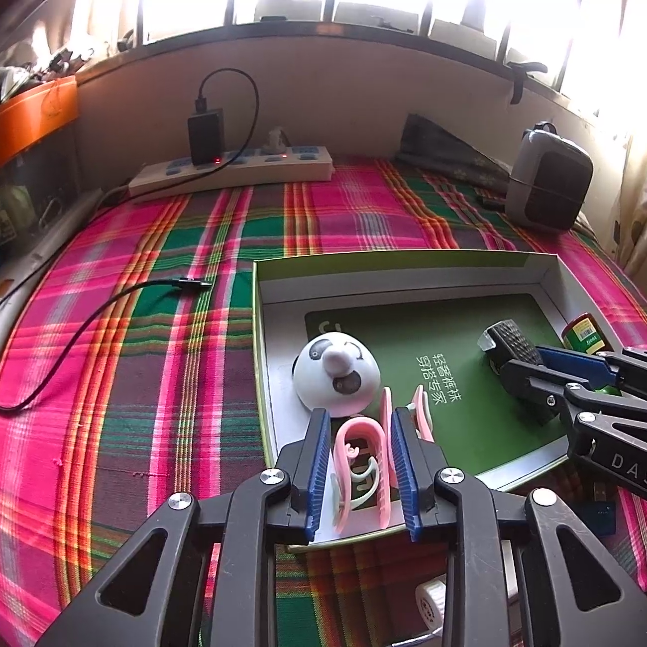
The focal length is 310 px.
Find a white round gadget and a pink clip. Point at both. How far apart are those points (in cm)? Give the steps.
White round gadget: pixel (334, 374), depth ≈ 14.1 cm
Pink clip: pixel (357, 427), depth ≈ 12.8 cm
Gap in the image plane ≈ 2.4 cm
Depth gap = 14.1 − 12.8 = 1.3 cm
Total distance = √(gap in the image plane² + depth gap²) = √(2.4² + 1.3²) = 2.7 cm
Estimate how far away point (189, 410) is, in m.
0.141
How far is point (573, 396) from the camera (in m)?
0.109
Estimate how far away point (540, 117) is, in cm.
37.2
